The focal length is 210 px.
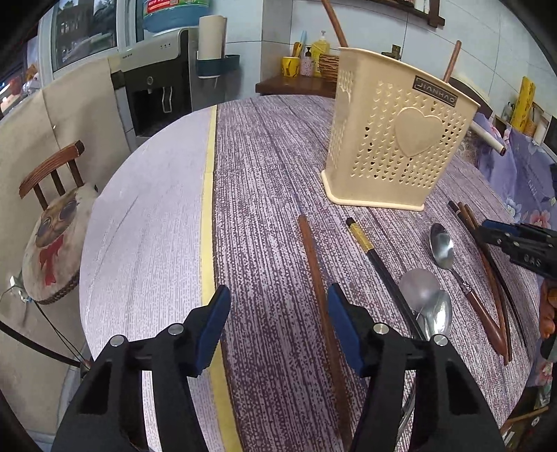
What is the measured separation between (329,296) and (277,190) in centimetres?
14.4

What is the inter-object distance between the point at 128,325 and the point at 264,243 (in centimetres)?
13.2

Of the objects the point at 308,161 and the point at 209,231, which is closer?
the point at 209,231

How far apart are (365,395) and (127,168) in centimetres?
37.8

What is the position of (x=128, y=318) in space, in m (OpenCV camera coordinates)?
(-0.115, 0.065, 0.124)

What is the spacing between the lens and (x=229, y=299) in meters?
0.115

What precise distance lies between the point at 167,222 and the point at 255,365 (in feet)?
0.496

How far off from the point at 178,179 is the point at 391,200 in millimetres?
249

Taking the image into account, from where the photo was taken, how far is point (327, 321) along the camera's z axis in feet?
0.455

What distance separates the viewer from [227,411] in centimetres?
9.4

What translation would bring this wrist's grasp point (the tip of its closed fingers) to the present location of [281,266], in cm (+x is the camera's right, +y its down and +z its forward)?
(0.2, -0.9, 3.6)

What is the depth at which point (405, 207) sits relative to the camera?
0.219 m

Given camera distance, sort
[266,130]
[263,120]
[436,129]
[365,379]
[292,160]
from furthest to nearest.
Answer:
[263,120], [266,130], [292,160], [436,129], [365,379]

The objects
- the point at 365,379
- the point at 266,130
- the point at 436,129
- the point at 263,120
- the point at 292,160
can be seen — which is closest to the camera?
the point at 365,379

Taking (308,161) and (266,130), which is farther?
(266,130)

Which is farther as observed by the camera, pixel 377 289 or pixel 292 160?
pixel 292 160

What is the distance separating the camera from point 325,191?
0.749 ft

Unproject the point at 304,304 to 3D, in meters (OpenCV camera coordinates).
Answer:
(0.018, 0.051, 0.147)

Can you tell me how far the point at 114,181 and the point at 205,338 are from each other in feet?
0.919

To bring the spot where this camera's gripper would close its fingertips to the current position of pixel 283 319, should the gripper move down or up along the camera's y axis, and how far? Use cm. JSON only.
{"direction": "down", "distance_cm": 2.4}

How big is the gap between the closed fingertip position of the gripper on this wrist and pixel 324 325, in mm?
44

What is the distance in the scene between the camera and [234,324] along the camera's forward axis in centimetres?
13.4

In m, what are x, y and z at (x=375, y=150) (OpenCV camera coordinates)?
(0.086, -0.074, 0.167)

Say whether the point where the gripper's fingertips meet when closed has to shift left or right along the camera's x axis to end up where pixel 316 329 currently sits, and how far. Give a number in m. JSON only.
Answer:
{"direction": "right", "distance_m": 0.026}

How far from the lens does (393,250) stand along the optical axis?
182 millimetres

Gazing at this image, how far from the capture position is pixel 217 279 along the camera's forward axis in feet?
0.509

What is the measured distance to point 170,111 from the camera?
1.988 feet
